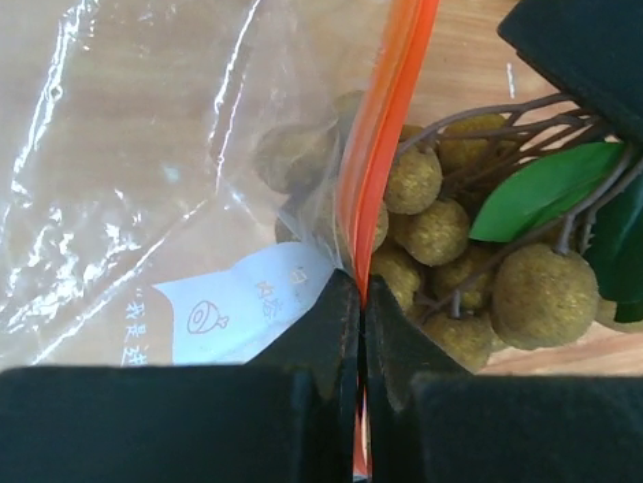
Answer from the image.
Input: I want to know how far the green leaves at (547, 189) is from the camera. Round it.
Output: It's roughly 0.13 meters from the lens.
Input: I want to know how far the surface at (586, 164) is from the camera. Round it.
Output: It's roughly 0.13 meters from the lens.
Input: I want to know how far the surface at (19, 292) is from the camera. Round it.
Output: It's roughly 0.31 meters from the lens.
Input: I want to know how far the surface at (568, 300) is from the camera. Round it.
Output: It's roughly 0.13 meters from the lens.
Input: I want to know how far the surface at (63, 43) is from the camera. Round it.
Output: It's roughly 0.29 meters from the lens.
